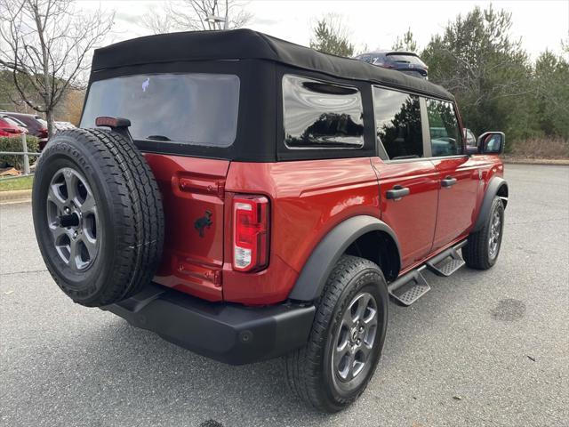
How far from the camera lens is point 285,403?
2.42 m

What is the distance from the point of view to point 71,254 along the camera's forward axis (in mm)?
2133

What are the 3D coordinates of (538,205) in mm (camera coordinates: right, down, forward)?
(5402, -180, 8938)

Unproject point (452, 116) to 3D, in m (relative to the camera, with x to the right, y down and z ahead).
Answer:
(1.63, -0.94, 4.06)

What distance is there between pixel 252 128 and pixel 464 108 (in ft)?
75.5

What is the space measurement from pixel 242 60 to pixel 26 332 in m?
2.62

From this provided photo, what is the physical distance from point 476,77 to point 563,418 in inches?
902

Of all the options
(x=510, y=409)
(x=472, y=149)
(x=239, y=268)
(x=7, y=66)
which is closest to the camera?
(x=239, y=268)

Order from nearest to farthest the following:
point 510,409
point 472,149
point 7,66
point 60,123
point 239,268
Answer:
point 239,268 → point 510,409 → point 472,149 → point 7,66 → point 60,123

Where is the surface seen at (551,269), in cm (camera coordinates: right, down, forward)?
(303, 63, 477)

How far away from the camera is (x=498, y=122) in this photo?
21.5 m

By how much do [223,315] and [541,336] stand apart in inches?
104

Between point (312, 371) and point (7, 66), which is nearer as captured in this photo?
point (312, 371)

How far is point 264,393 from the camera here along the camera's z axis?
8.21ft

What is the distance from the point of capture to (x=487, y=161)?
4445 mm

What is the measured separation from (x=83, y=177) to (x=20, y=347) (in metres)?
1.73

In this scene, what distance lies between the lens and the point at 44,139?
44.8 feet

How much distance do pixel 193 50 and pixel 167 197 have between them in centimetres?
75

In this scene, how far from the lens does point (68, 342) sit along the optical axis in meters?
3.01

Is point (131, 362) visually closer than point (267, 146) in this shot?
No

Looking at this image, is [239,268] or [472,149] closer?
[239,268]

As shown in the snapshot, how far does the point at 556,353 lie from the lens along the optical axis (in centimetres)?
299

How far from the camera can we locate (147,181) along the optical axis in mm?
1950
